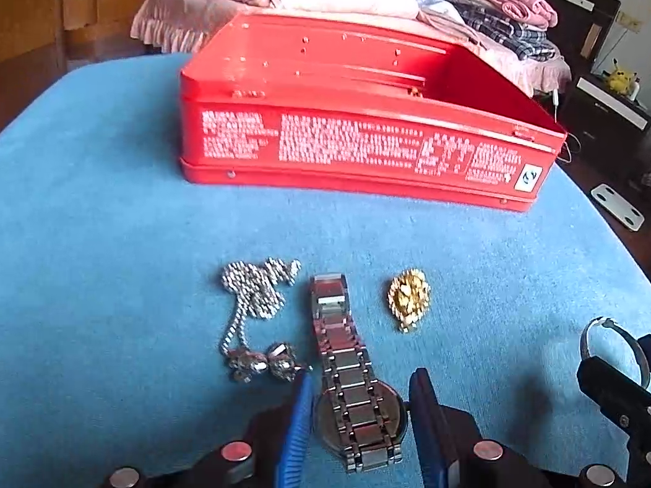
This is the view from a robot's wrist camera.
Input: How wide is the gold brooch at (409, 298) from the gripper's point of view?
1: 2 cm 2: 1 cm
Output: 1
Input: Give me the depth of the gold brooch at (409, 298).
1: 33 cm 2: 5 cm 3: 9 cm 4: 17 cm
Output: 4
Input: Say which is nearer to the lens: the open red tin box at (361, 120) or the steel watch at (352, 386).
1: the open red tin box 2: the steel watch
Output: 2
Input: Could you estimate how far the blue table cover at (52, 263) is from the camera?
1: 15 cm 2: 7 cm
Output: 1
